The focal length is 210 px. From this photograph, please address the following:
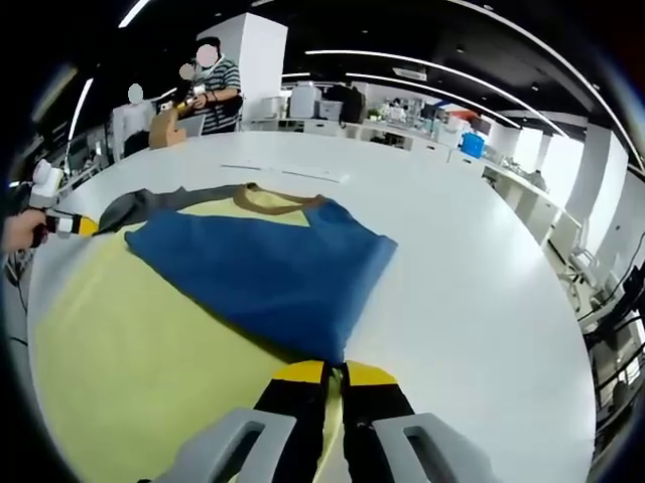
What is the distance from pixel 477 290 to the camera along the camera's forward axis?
0.583 feet

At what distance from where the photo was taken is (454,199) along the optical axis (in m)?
0.37

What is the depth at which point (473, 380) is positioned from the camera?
10.8 centimetres

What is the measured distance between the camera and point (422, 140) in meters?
1.72

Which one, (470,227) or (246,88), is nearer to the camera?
(470,227)

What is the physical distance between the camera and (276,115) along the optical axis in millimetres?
2024

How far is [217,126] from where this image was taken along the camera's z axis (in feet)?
3.69

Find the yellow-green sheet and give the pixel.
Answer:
(121, 362)

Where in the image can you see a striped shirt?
(218, 87)

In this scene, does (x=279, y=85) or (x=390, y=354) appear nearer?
(x=390, y=354)

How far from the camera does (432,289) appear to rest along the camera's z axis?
175 mm

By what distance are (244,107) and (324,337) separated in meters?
2.96

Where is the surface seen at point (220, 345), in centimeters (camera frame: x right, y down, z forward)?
(-7.2, 5.5, 11.7)

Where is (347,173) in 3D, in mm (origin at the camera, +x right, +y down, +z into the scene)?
(31, -169, 391)

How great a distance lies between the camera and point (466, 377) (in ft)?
0.36

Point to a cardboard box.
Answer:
(167, 126)

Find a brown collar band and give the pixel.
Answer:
(276, 200)

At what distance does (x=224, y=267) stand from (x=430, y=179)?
482 mm

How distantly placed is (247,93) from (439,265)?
3.02 metres

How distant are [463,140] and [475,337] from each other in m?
2.42

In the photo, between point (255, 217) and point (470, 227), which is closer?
point (255, 217)
